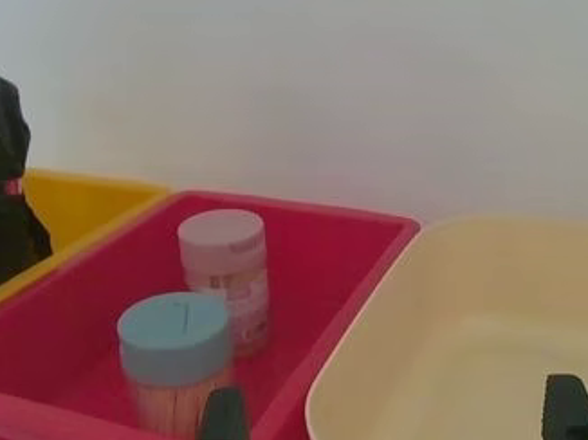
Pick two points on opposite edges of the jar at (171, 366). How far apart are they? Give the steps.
Real size ~ 4.5 cm
Edges: (125, 371), (231, 361)
Size in pixels = sqrt((231 - 125)**2 + (371 - 361)**2) = 106 px
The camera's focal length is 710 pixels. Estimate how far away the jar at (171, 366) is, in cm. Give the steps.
Depth = focal length * real size / size in pixels = 710 * 4.5 / 106 = 30.1 cm
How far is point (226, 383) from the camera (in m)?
0.325
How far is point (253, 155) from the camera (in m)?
0.550
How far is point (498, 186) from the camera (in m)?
0.498
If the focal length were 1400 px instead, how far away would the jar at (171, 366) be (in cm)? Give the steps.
Depth = focal length * real size / size in pixels = 1400 * 4.5 / 106 = 59.4 cm
